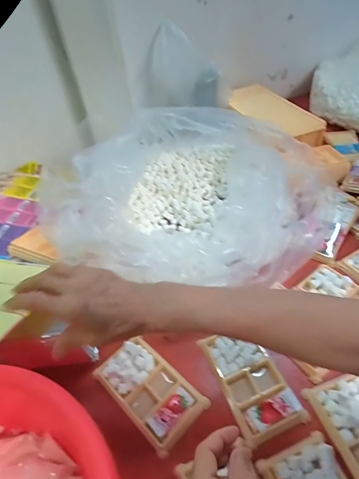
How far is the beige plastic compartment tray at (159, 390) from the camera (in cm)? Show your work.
Edges: (111, 355), (186, 430)
Actual size: about 13.6 cm
Size in pixels = sqrt((186 - 111)^2 + (430 - 355)^2) = 106 px
Focal length: about 310 px
Depth = focal length * actual size / size in pixels = 310 * 13.6 / 106 = 39.8 cm
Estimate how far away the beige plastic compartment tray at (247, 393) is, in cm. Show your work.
Edges: (210, 336), (264, 442)
Actual size: about 14.9 cm
Size in pixels = sqrt((264 - 210)^2 + (442 - 336)^2) = 119 px
Depth = focal length * actual size / size in pixels = 310 * 14.9 / 119 = 38.8 cm
